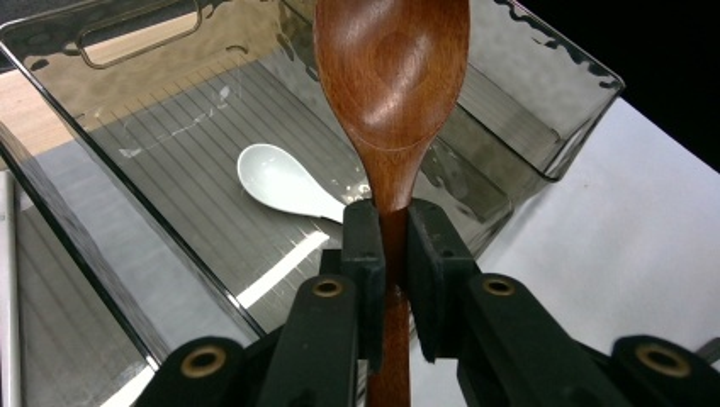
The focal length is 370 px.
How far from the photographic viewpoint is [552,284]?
289mm

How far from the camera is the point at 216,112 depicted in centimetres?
28.7

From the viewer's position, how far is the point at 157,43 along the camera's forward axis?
0.266m

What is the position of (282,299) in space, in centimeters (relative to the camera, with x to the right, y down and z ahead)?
(-4.9, 6.1, 23.4)

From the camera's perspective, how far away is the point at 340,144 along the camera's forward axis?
0.299 m

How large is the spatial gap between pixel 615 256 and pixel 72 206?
1.356 ft

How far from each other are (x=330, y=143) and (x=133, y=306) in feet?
0.575

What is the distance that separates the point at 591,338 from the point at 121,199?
34.7cm

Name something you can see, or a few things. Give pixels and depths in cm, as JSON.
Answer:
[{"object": "wooden spoon", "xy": [391, 94], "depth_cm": 8.3}, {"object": "white spoon", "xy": [284, 183], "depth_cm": 25.4}]

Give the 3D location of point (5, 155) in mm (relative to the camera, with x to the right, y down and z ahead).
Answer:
(-159, -22, 165)

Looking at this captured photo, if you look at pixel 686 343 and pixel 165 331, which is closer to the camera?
pixel 165 331

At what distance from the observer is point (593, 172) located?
0.358 metres

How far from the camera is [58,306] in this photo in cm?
20.4

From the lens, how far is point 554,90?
0.347 m

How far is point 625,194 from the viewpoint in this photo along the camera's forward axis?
0.354m

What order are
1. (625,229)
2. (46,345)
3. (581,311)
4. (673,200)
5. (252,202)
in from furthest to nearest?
(673,200) → (625,229) → (581,311) → (252,202) → (46,345)

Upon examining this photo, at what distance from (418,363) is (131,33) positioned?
29.3cm

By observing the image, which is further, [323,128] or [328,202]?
[323,128]
